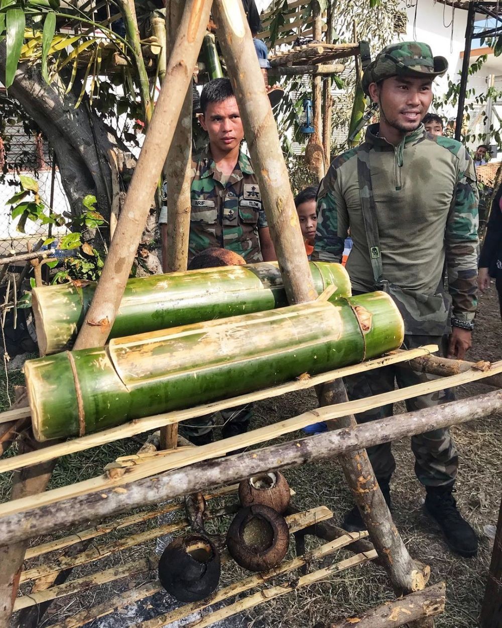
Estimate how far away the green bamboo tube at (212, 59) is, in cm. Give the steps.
Opposite edges: (205, 34), (216, 78)
Real span ≈ 36.8 cm
Span in pixels = √((216 − 205)² + (78 − 34)²) = 45 px
Focal length ≈ 480 px
Depth = focal length × real span / span in pixels = 480 × 36.8 / 45 = 392.5 cm
